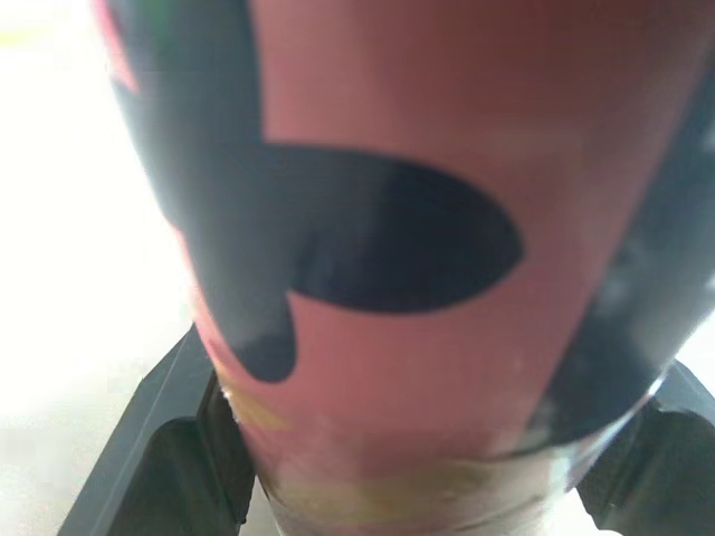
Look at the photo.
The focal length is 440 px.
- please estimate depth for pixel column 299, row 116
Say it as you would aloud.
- four centimetres
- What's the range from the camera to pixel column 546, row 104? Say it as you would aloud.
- four centimetres
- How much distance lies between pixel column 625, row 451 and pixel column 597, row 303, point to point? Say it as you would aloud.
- three centimetres
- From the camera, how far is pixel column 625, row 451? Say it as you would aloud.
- six centimetres
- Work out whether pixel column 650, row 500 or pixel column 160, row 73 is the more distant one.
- pixel column 650, row 500
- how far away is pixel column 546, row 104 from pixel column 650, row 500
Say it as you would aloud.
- six centimetres
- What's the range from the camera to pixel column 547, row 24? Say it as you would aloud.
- three centimetres
